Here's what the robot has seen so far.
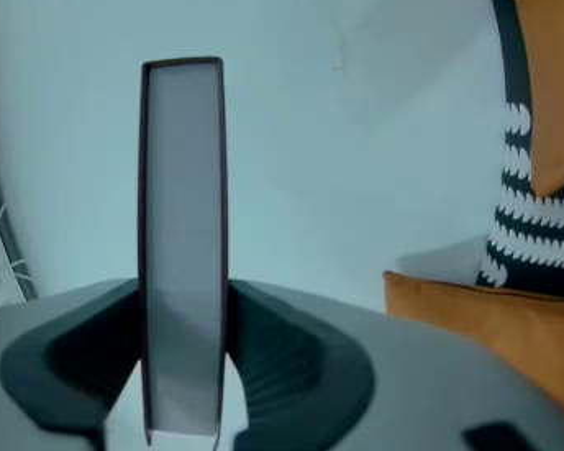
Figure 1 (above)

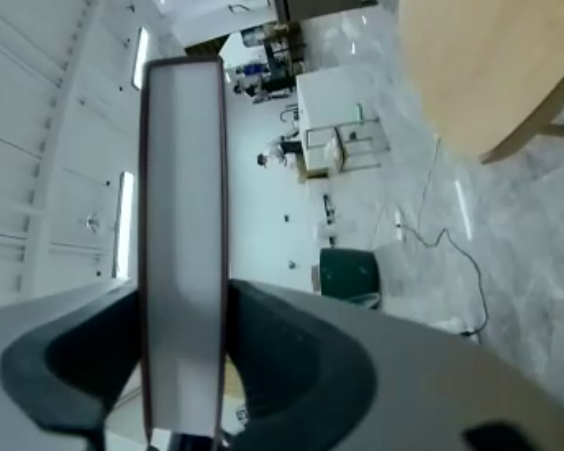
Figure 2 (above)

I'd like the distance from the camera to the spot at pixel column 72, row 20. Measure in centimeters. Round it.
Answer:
134
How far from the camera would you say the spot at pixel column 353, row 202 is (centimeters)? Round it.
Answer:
365
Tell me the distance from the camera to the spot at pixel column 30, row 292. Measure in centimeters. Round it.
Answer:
115
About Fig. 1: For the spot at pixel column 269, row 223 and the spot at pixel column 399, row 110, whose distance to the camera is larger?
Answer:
spot at pixel column 269, row 223
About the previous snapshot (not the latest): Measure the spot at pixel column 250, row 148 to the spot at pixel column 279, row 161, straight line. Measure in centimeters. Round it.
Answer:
6
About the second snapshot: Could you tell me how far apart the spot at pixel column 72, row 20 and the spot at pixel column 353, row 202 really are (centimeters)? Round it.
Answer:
421
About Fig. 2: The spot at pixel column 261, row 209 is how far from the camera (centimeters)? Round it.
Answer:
560
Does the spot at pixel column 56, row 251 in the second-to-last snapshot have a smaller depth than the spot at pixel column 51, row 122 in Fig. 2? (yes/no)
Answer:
Yes
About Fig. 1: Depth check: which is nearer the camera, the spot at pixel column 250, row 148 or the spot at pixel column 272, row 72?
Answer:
spot at pixel column 272, row 72
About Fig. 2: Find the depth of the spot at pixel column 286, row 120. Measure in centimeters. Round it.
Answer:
511
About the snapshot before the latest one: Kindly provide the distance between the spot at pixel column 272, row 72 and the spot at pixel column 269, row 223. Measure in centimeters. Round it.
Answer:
30
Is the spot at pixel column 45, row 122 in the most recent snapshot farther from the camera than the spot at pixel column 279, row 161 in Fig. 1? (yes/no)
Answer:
Yes
